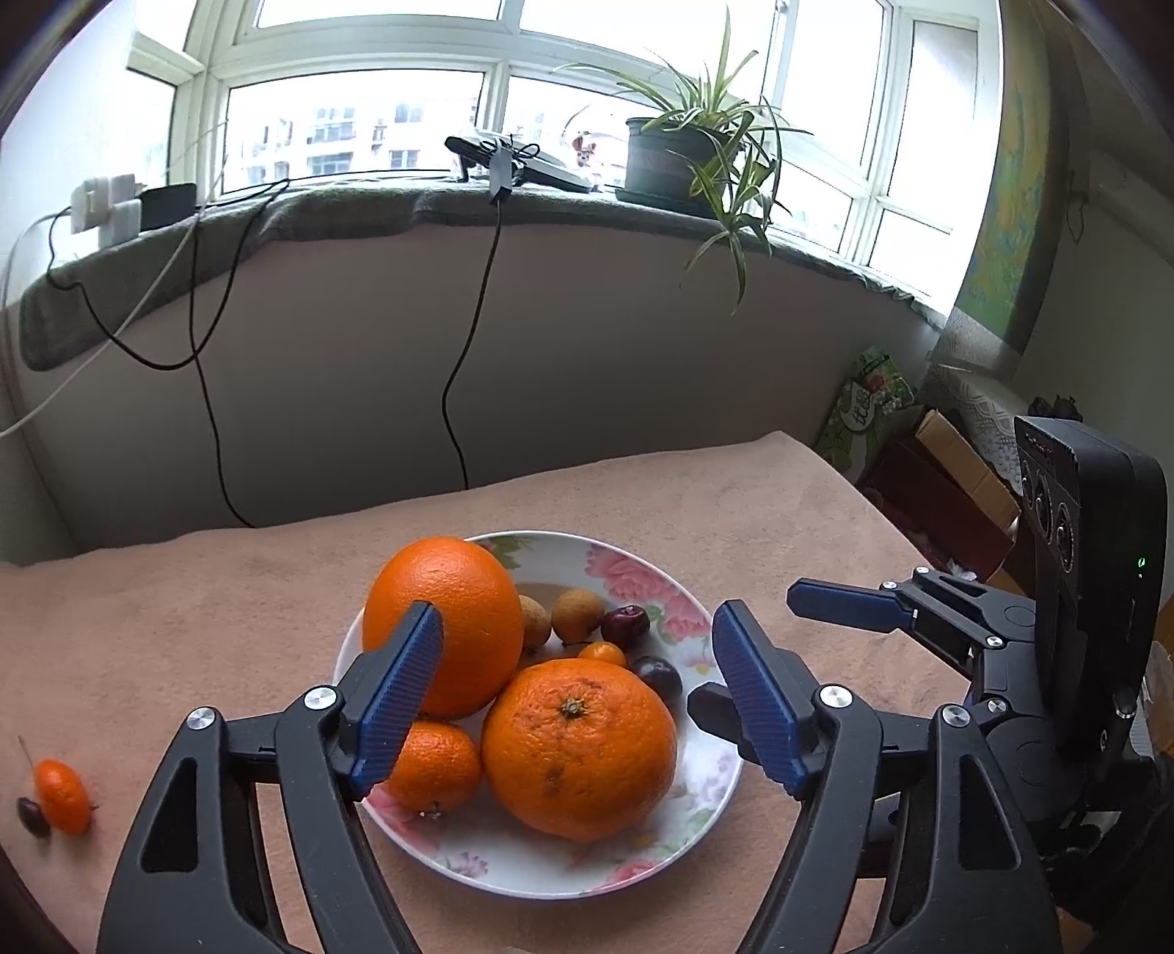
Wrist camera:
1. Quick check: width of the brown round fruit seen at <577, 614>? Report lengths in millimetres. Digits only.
23
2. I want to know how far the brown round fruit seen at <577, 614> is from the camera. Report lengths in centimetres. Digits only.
21
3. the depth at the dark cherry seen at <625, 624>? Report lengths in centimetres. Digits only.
20
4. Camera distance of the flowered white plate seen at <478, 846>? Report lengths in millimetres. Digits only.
122
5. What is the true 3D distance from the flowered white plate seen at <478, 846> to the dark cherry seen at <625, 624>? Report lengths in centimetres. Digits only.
12
